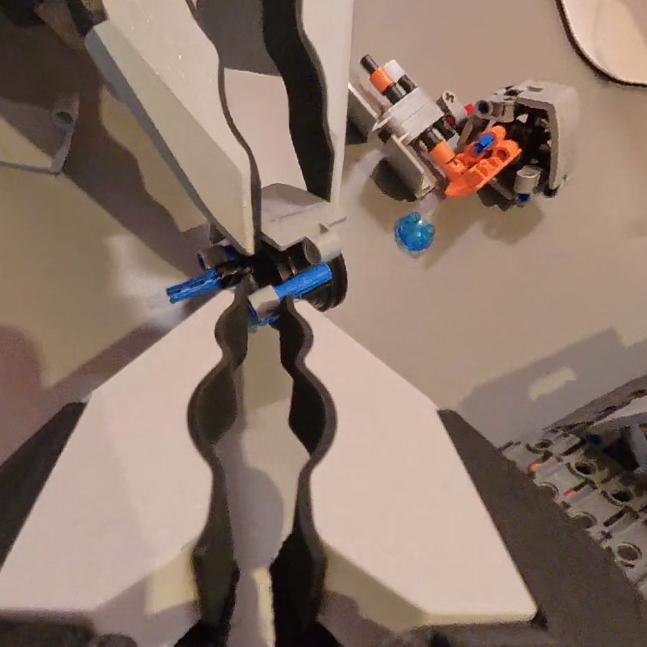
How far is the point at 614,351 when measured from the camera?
25.9 cm

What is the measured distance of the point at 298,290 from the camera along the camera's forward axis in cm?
14.9

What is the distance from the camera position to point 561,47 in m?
0.312

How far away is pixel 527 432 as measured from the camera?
22.8 centimetres

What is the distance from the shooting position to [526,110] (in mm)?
247
